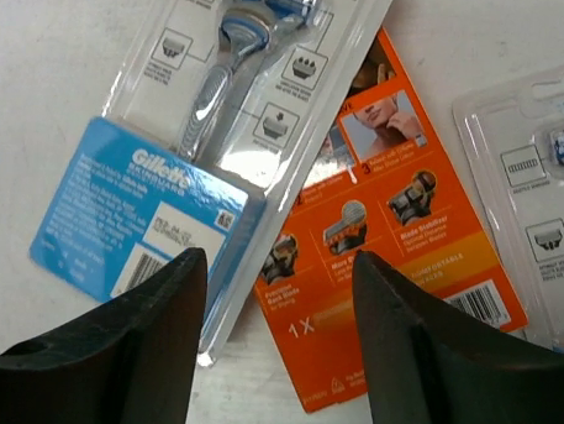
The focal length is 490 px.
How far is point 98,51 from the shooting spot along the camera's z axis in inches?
10.07

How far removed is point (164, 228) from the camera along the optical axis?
19.8cm

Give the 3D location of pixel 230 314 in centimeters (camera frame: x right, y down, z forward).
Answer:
(-2.2, 4.4, 21.3)

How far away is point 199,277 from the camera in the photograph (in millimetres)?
136

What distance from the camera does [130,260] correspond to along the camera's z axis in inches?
7.88

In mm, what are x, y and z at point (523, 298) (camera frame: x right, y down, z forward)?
(106, 38, 213)

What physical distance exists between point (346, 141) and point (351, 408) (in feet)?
0.399

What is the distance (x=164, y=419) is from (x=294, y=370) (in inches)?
4.42

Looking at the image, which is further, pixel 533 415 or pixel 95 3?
pixel 95 3

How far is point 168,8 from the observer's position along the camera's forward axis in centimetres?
22.3

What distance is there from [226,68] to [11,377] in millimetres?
175

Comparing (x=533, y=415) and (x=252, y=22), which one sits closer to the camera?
(x=533, y=415)

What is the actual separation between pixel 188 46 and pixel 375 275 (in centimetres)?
15.3

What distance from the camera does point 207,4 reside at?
8.61 inches

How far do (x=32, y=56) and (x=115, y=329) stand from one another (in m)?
0.232

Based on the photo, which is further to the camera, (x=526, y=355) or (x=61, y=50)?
(x=61, y=50)

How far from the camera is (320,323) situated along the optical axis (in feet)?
0.674

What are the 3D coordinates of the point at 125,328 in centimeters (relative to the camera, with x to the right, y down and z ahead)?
(-2.8, 2.0, 8.6)

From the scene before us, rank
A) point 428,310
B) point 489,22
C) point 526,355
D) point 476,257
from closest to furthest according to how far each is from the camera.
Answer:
point 526,355 → point 428,310 → point 476,257 → point 489,22

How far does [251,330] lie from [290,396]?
35 millimetres

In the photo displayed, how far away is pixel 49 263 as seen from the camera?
0.683 ft

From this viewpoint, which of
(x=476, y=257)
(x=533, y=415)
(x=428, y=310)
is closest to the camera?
(x=533, y=415)

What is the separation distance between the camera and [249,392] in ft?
0.767
